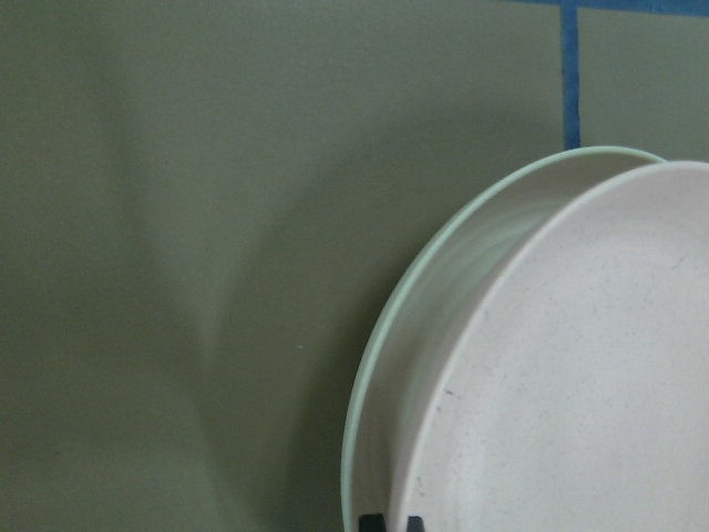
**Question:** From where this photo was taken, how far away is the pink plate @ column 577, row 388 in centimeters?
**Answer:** 19.3

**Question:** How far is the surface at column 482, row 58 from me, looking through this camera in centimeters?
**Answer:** 19.9

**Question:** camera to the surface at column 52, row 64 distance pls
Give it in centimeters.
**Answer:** 14.3

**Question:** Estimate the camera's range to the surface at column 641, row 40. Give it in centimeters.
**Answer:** 23.3

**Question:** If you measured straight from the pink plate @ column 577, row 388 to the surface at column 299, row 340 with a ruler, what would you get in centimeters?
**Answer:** 10.6

